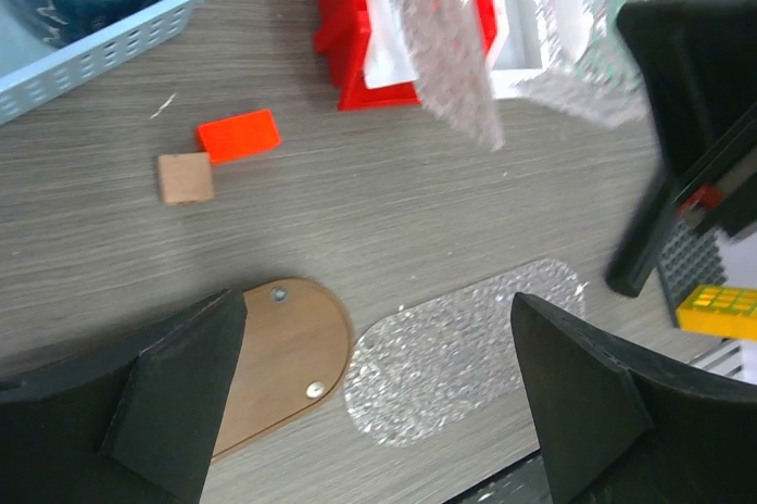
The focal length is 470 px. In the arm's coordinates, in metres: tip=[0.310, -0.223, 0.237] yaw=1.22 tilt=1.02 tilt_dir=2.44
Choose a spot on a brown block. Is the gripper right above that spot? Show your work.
Brown block: at (185, 178)
Where the gripper would land: (229, 284)
Gap right in the picture ≈ -0.036 m
Gap up in the picture ≈ 0.068 m
Picture right, in the arm's axes = (cos(yaw), sin(yaw)) = (cos(1.22), sin(1.22)) = (0.344, 0.939)
Picture up, in the arm's axes = (-sin(yaw), cos(yaw)) = (-0.939, 0.344)
Move = gap right * picture right + gap up * picture up = -0.036 * (0.344, 0.939) + 0.068 * (-0.939, 0.344) = (-0.076, -0.010) m
Goal = tip + move = (0.310, -0.223) + (-0.076, -0.010) = (0.234, -0.233) m
Length of the move = sqrt((-0.076)^2 + (-0.010)^2) = 0.077 m
Lined up (within 0.02 m)? 0.077 >= 0.02, so no
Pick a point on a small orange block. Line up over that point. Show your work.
Small orange block: at (240, 135)
Where the gripper would land: (229, 284)
Gap right in the picture ≈ -0.001 m
Gap up in the picture ≈ 0.102 m
Picture right, in the arm's axes = (cos(yaw), sin(yaw)) = (cos(1.22), sin(1.22)) = (0.344, 0.939)
Picture up, in the arm's axes = (-sin(yaw), cos(yaw)) = (-0.939, 0.344)
Move = gap right * picture right + gap up * picture up = -0.001 * (0.344, 0.939) + 0.102 * (-0.939, 0.344) = (-0.096, 0.034) m
Goal = tip + move = (0.310, -0.223) + (-0.096, 0.034) = (0.214, -0.189) m
Length of the move = sqrt((-0.096)^2 + 0.034^2) = 0.102 m
Already lined up (within 0.02 m)? 0.102 >= 0.02, so no
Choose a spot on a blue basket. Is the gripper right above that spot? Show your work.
Blue basket: at (54, 71)
Where the gripper would land: (229, 284)
Gap right in the picture ≈ -0.103 m
Gap up in the picture ≈ 0.112 m
Picture right, in the arm's axes = (cos(yaw), sin(yaw)) = (cos(1.22), sin(1.22)) = (0.344, 0.939)
Picture up, in the arm's axes = (-sin(yaw), cos(yaw)) = (-0.939, 0.344)
Move = gap right * picture right + gap up * picture up = -0.103 * (0.344, 0.939) + 0.112 * (-0.939, 0.344) = (-0.141, -0.058) m
Goal = tip + move = (0.310, -0.223) + (-0.141, -0.058) = (0.169, -0.281) m
Length of the move = sqrt((-0.141)^2 + (-0.058)^2) = 0.152 m
Lined up (within 0.02 m)? 0.152 >= 0.02, so no
